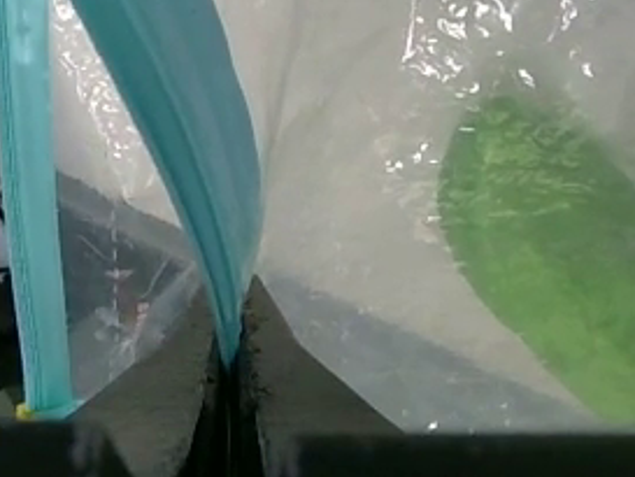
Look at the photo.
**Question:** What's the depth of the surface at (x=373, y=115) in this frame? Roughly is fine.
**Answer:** 37 centimetres

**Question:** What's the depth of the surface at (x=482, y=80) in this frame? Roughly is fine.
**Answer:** 35 centimetres

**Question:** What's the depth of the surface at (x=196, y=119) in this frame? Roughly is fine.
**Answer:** 12 centimetres

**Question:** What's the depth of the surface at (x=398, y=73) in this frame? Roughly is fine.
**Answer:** 36 centimetres

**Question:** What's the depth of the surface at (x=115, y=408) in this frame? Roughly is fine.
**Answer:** 9 centimetres

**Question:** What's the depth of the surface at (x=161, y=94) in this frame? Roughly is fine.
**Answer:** 11 centimetres

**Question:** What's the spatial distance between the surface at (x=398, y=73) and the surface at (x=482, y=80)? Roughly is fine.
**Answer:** 3 centimetres

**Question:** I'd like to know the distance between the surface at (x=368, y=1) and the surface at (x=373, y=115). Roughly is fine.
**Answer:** 5 centimetres

